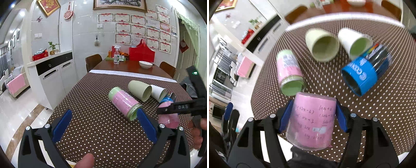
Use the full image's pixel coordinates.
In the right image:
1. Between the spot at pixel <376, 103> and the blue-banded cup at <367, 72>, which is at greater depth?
the spot at pixel <376, 103>
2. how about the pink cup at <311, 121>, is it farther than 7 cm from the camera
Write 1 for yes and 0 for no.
1
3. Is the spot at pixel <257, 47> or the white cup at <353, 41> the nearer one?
the white cup at <353, 41>
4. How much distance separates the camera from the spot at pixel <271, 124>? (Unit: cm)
6 cm
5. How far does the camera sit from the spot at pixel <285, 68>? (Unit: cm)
20 cm
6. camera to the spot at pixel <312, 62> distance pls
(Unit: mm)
258 mm
